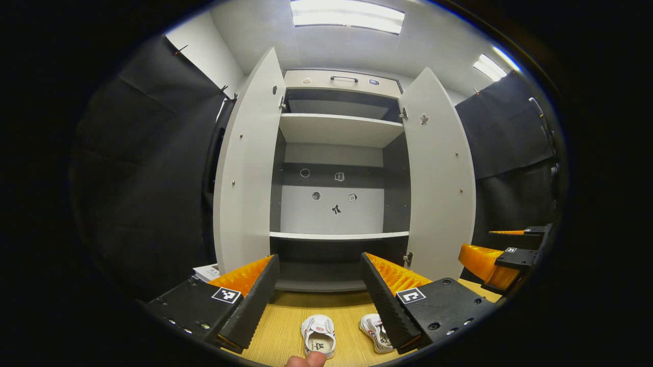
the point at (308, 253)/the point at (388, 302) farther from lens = The point at (308, 253)
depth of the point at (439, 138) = 33.1 centimetres
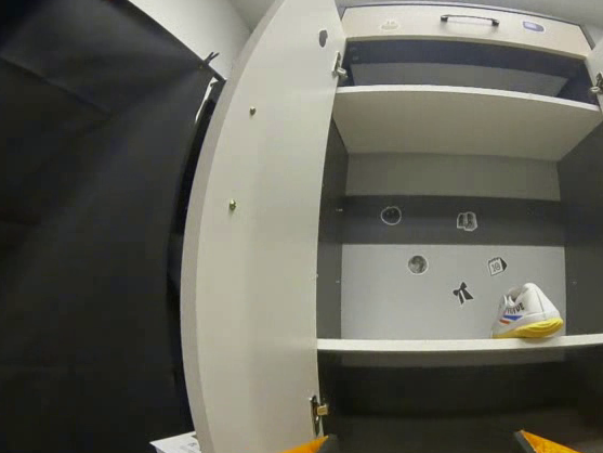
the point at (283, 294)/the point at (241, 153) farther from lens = The point at (283, 294)
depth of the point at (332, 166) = 60.2 centimetres
